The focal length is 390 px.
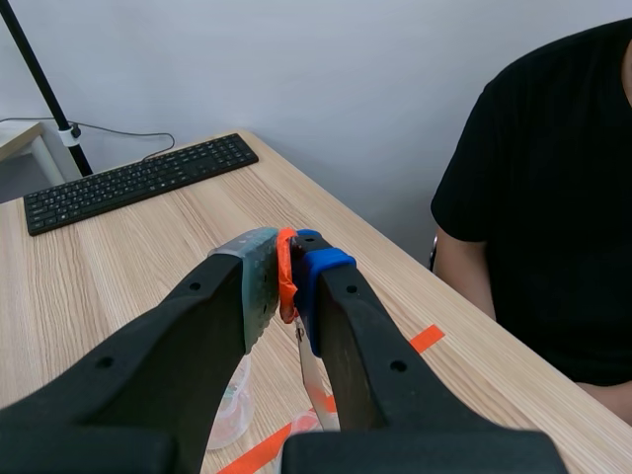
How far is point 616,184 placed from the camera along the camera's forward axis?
0.45m

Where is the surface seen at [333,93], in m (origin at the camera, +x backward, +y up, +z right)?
(-0.824, 0.303, 0.024)

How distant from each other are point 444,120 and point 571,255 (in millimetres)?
435

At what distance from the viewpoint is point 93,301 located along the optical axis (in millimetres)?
525

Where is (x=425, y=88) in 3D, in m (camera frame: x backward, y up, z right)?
(-0.801, 0.305, 0.215)

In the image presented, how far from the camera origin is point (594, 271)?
508 millimetres

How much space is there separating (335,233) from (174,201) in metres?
0.30

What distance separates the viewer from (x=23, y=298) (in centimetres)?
53.2

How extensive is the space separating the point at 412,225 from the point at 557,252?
525 mm

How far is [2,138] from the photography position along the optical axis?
35.72 inches

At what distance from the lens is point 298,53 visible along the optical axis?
30.60 inches

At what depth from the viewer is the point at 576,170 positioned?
464 mm

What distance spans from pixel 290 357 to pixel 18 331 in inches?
14.09

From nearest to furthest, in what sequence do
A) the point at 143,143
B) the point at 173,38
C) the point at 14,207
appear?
the point at 14,207 → the point at 173,38 → the point at 143,143

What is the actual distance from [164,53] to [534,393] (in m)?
0.88

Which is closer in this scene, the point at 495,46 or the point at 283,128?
the point at 495,46

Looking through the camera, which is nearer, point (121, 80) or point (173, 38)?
point (173, 38)

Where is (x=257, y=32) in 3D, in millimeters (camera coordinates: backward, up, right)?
(-759, 402, -128)

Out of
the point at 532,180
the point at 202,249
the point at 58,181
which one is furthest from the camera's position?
the point at 58,181

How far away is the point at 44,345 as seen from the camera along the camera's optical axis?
18.68 inches

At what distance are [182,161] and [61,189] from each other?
0.22m

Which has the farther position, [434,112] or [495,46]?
[434,112]

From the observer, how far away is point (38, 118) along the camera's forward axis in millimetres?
960
